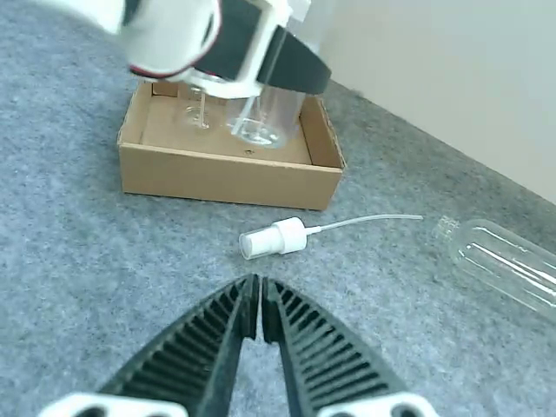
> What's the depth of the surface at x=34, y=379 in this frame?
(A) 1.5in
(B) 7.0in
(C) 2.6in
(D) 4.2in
B
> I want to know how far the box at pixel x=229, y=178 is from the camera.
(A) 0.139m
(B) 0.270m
B
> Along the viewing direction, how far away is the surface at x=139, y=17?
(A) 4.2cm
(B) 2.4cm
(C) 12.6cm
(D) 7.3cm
C
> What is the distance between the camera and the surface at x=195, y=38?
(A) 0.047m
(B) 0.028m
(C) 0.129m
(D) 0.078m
C
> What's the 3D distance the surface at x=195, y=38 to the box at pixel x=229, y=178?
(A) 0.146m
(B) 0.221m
A
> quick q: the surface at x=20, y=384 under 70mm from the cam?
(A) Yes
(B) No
B
